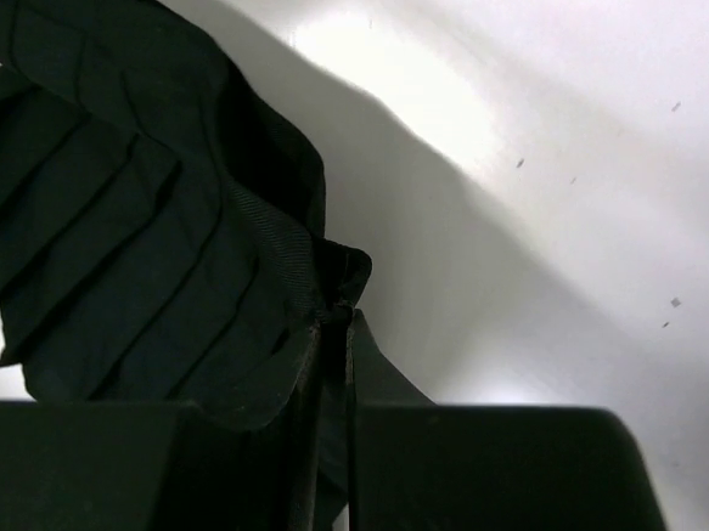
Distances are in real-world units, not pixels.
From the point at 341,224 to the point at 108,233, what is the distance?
187mm

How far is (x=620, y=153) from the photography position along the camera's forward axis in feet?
0.747

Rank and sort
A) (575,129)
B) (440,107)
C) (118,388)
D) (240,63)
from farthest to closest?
(118,388) → (240,63) → (440,107) → (575,129)

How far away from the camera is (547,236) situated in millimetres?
248

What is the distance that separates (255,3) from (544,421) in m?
0.311

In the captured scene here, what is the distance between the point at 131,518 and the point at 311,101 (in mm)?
278

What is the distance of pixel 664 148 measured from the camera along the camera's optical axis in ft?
0.723

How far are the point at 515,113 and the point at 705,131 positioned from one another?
8.5 centimetres

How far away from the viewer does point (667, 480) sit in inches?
9.87

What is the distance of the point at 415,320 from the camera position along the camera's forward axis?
11.32 inches

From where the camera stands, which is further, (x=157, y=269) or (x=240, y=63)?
(x=157, y=269)

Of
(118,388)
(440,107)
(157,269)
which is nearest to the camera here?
(440,107)

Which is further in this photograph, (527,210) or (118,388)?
(118,388)

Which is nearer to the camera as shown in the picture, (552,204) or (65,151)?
(552,204)

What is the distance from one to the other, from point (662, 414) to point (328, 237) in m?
0.206

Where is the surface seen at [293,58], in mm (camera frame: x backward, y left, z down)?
(-282, 36, -124)

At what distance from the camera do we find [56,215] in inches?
14.45

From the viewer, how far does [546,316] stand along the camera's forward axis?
25.7 cm

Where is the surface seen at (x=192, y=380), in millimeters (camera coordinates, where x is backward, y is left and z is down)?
(-355, 120, 86)

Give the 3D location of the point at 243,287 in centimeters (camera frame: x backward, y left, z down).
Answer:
(-32.4, 7.5, 1.5)

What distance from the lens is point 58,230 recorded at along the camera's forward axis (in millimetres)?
367

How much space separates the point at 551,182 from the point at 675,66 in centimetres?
7.3

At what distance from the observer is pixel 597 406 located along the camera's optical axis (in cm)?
25.7
